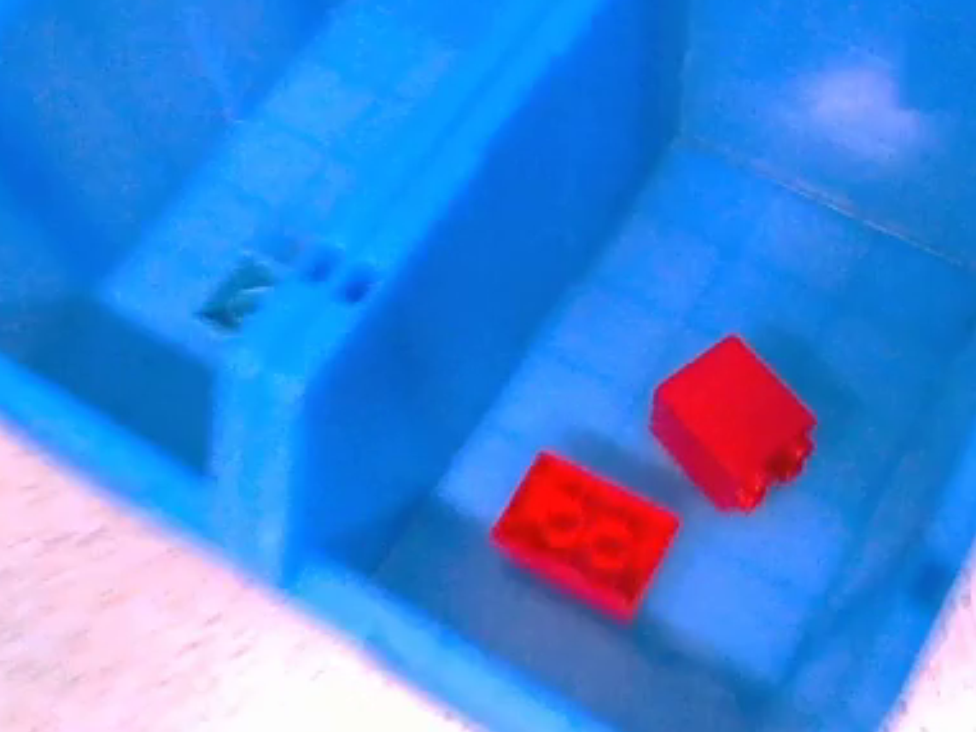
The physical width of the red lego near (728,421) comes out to 0.05 m.
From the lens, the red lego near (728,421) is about 0.30 m away.
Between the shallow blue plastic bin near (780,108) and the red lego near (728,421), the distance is 0.11 m.
